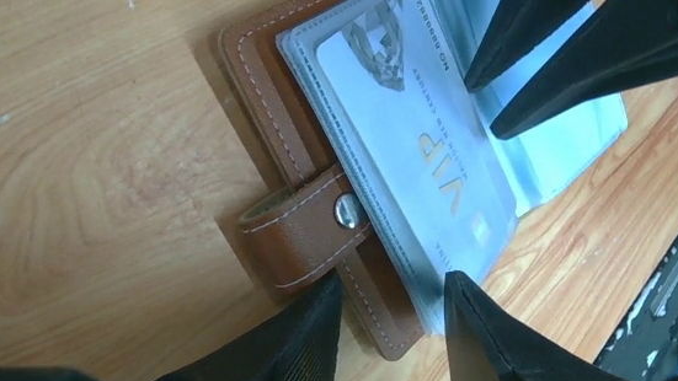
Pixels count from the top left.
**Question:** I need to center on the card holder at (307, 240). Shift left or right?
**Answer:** left

